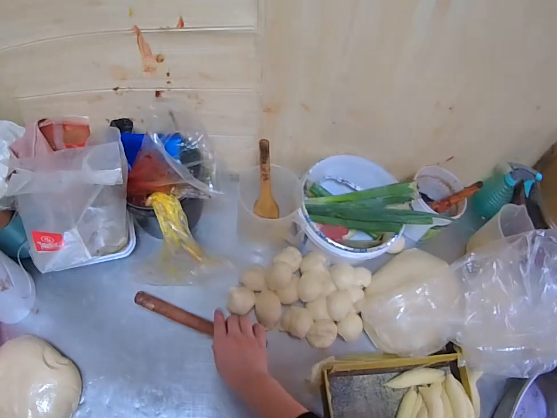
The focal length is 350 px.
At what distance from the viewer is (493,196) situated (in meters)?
0.732

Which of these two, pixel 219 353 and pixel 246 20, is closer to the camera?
pixel 246 20

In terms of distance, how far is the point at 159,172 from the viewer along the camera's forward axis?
51.3cm

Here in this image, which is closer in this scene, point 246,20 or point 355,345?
point 246,20

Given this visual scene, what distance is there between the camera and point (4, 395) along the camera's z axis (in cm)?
40.6

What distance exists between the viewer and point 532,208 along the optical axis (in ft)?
2.247

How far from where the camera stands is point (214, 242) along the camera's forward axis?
705 mm

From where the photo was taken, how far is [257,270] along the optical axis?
0.636 meters

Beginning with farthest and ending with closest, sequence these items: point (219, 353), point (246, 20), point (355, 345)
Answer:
1. point (355, 345)
2. point (219, 353)
3. point (246, 20)

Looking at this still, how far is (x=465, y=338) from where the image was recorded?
53.8 centimetres

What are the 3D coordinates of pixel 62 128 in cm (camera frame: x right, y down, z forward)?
(-33.2, -12.2, 45.8)

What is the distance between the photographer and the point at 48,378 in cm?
44.6

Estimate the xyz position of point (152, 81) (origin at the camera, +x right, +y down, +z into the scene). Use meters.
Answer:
(-0.195, -0.199, 0.501)

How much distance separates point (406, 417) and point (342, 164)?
1.662ft

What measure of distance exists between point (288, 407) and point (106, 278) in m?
0.406

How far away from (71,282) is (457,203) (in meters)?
0.801

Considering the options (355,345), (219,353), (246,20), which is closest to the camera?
(246,20)

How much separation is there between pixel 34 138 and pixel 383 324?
0.640 meters

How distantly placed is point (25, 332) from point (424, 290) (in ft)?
2.389

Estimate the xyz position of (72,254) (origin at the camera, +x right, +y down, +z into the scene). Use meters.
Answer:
(-0.313, 0.076, 0.472)

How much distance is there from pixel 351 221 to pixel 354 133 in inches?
6.36

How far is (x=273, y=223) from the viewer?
1.975 feet
